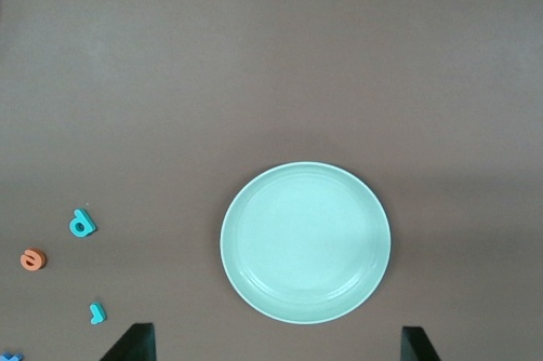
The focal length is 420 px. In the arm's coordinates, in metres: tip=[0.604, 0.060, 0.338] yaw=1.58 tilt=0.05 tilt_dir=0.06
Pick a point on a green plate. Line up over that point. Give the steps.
Green plate: at (305, 236)
Where the gripper would land: (297, 188)
Error right in the image ≈ 0.009 m
Error up in the image ≈ -0.060 m
Image right, in the arm's axes = (cos(yaw), sin(yaw)) = (cos(1.58), sin(1.58)) = (-0.009, 1.000)
Image up, in the arm's axes = (-sin(yaw), cos(yaw)) = (-1.000, -0.009)
Move = error right × image right + error up × image up = 0.009 × (-0.009, 1.000) + (-0.060) × (-1.000, -0.009) = (0.060, 0.010) m
Target = tip + move = (0.604, 0.060) + (0.060, 0.010) = (0.664, 0.070) m
Length of the move = √(0.060² + 0.010²) = 0.061 m
Lined up before moving (within 0.02 m)? 0.061 ≥ 0.02, so no
